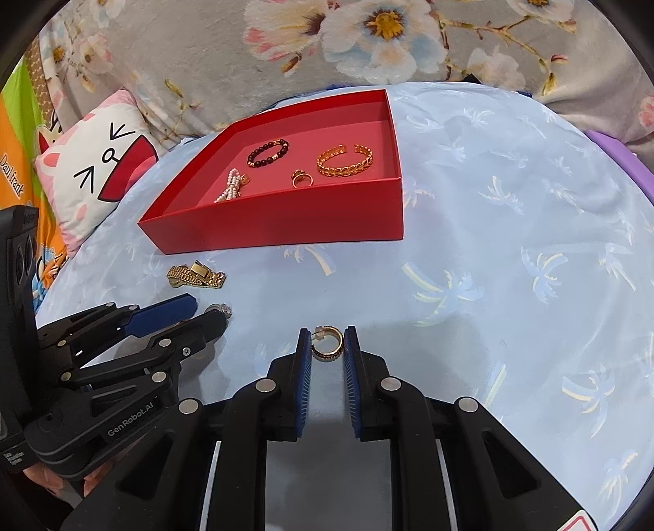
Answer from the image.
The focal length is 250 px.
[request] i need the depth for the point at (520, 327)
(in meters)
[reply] Roughly 0.109 m.
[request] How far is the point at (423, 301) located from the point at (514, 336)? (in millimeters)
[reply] Roughly 58 mm.
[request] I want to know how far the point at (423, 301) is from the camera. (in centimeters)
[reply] Roughly 13.6 cm.
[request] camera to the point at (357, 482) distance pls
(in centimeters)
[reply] Roughly 8.5 cm.
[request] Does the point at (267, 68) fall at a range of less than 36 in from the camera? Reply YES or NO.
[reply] YES.
